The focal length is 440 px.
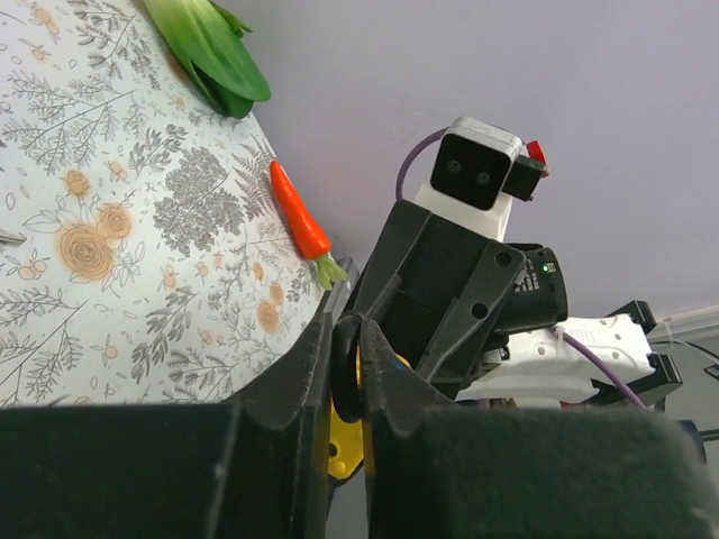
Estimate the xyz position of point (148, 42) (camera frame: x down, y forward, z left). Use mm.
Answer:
(-247, 464, 215)

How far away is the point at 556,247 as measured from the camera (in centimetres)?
68.9

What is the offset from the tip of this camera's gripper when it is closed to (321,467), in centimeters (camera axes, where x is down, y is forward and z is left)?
(2.9, -4.4, 0.6)

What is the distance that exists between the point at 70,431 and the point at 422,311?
22.6 cm

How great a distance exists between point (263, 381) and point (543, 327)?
286mm

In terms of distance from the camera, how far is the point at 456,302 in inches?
8.69

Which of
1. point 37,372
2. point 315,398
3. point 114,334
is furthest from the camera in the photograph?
point 114,334

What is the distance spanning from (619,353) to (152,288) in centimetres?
43.4

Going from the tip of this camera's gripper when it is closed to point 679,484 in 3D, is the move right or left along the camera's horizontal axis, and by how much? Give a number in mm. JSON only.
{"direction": "right", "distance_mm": 24}

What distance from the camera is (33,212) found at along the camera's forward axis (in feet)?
0.980

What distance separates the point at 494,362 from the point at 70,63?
0.438 m

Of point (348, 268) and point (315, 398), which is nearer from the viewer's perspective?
point (315, 398)

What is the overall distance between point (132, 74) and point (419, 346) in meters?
0.389

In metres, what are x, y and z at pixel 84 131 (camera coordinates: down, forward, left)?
(-0.116, 0.356, 0.218)

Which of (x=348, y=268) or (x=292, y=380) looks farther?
(x=348, y=268)

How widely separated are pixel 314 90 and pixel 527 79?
290 millimetres

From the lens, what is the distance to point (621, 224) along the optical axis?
651 millimetres

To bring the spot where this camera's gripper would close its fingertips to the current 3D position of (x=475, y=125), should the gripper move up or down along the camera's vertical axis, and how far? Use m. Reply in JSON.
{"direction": "up", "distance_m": 0.101}

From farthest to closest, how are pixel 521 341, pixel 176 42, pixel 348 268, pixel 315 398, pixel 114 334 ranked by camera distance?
pixel 348 268 > pixel 176 42 > pixel 521 341 > pixel 114 334 > pixel 315 398

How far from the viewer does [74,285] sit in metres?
0.310

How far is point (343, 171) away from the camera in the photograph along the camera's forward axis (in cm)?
68.3

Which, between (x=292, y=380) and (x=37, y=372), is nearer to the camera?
(x=292, y=380)

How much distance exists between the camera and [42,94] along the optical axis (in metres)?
0.333

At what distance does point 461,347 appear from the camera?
22.7 cm

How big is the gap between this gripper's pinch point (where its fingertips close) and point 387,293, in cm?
7.7

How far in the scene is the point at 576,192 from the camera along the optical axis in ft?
2.096

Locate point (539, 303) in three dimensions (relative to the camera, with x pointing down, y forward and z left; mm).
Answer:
(21, 308, -133)
